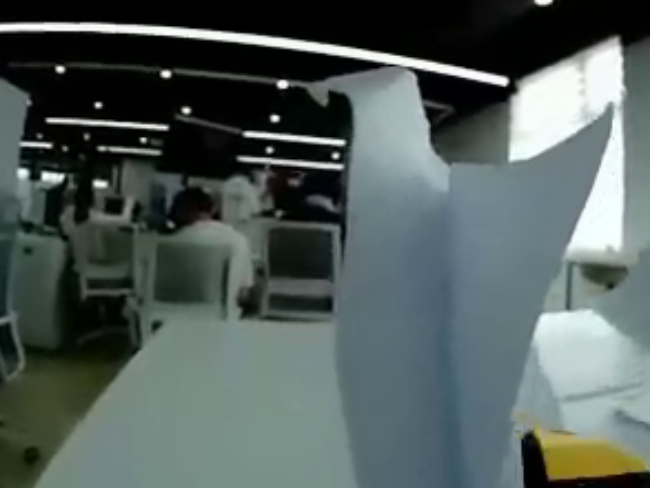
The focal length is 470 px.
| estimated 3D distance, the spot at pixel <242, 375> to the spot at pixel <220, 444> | 23 centimetres |
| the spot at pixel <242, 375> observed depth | 68 centimetres |
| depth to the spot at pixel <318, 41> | 408 centimetres |
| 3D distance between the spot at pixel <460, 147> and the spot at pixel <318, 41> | 268 centimetres |
